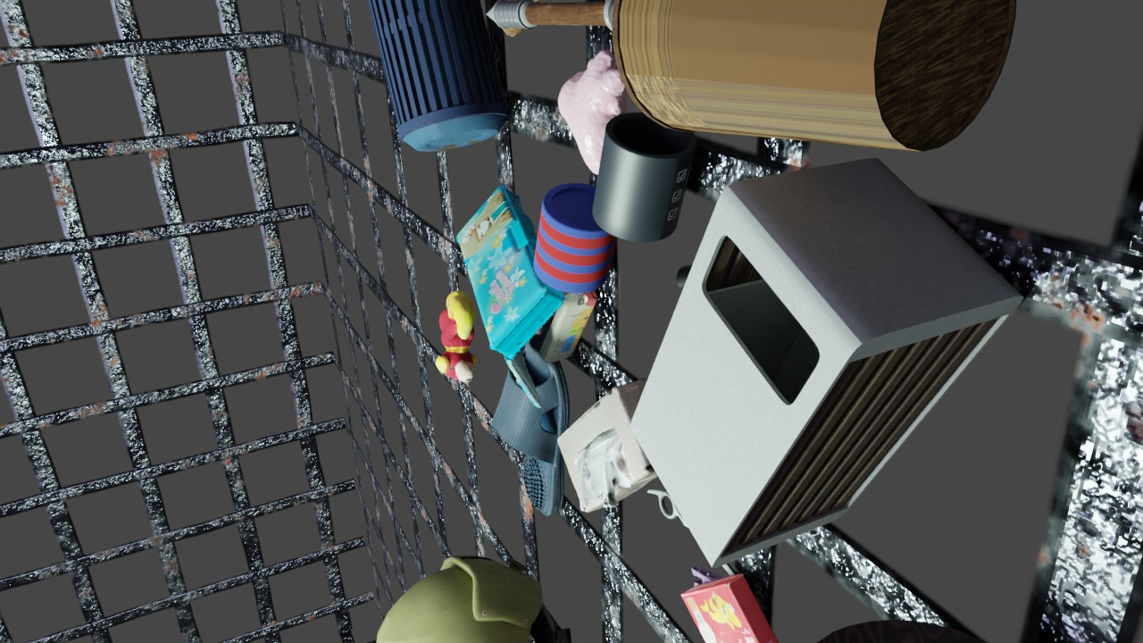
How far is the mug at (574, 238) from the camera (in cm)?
79.2
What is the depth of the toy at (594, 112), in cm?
71.1
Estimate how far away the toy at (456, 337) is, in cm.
125.1
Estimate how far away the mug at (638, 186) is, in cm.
66.5
